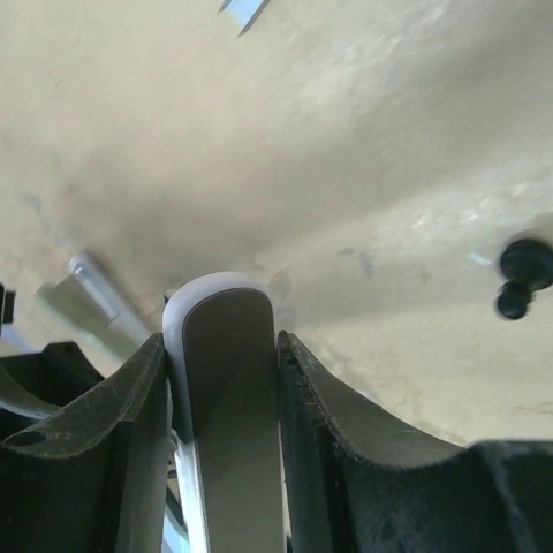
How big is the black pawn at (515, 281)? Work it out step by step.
Physical size ≈ 2.9 cm
Endpoints: (496, 303), (548, 245)
Apparent size = √((548 - 496)² + (303 - 245)²) = 78 px
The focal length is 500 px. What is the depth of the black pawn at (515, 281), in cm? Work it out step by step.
Distance from the camera = focal length × physical size / apparent size = 500 × 2.9 / 78 = 18.6 cm
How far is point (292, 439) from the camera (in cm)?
11.6
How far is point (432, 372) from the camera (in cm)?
26.2
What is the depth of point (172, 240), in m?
0.332
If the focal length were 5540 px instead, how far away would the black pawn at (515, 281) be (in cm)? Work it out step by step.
Distance from the camera = focal length × physical size / apparent size = 5540 × 2.9 / 78 = 206.0 cm
